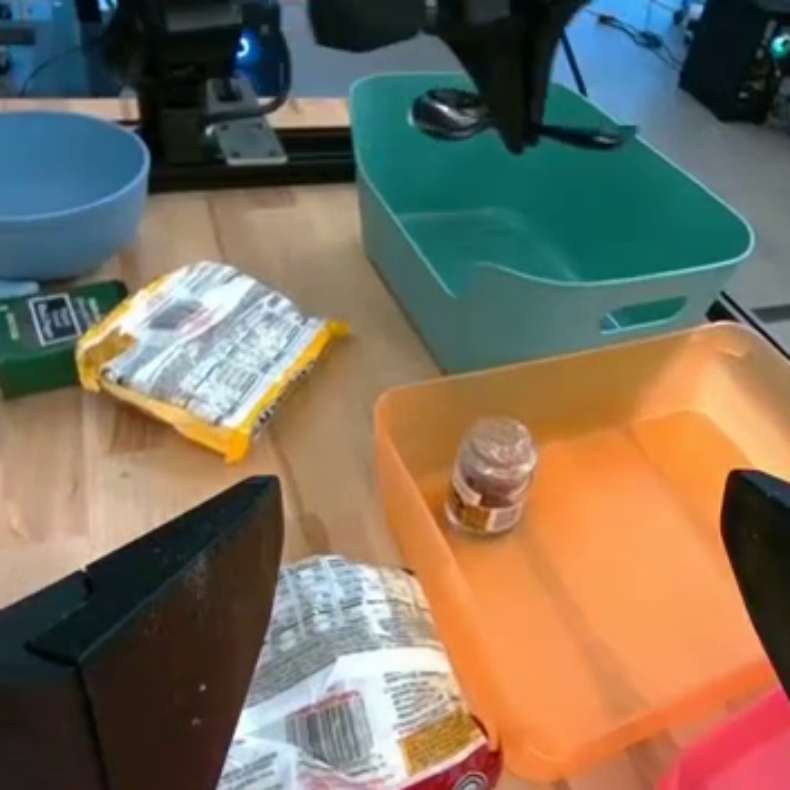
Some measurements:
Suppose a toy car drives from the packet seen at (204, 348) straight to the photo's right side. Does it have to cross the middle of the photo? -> yes
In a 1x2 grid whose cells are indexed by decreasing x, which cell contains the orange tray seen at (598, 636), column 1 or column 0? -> column 0
